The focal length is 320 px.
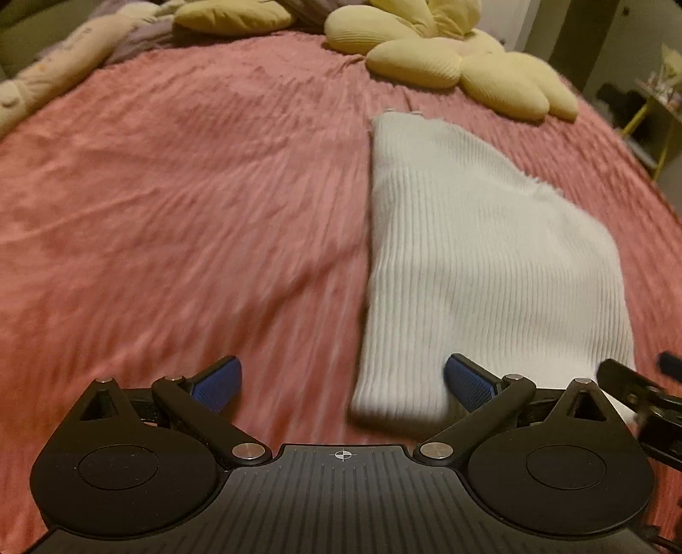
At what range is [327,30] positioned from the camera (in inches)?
18.62

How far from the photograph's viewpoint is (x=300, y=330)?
0.181 m

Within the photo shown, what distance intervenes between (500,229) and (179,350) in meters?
0.205

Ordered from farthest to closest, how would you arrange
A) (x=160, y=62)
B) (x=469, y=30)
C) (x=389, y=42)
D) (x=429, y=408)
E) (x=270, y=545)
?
(x=469, y=30) > (x=160, y=62) > (x=389, y=42) > (x=429, y=408) > (x=270, y=545)

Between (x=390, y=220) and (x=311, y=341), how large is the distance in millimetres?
84

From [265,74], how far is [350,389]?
45.8cm

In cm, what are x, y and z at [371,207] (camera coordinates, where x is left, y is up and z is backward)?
(-2.1, 5.3, -22.4)

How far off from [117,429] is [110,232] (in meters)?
0.220

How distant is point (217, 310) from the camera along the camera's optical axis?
175 millimetres

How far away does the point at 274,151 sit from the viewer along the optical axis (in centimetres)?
28.5

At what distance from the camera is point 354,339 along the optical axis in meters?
0.181

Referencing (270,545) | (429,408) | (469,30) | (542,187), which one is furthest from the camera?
(469,30)

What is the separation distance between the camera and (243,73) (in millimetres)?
401

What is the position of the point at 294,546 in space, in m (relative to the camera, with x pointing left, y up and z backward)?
(0.008, -0.042, -0.037)

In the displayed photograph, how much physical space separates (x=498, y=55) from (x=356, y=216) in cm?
63.7

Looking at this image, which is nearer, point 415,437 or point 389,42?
point 415,437

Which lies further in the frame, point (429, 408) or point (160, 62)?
point (160, 62)

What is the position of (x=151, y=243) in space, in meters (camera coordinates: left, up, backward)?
(0.143, 0.029, -0.208)

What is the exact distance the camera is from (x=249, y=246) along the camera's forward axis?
209 millimetres

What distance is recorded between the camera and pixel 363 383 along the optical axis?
14.3 centimetres

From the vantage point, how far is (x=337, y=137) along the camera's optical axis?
0.303m

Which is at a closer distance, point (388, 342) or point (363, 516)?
point (363, 516)

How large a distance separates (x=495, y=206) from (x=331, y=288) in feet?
0.409
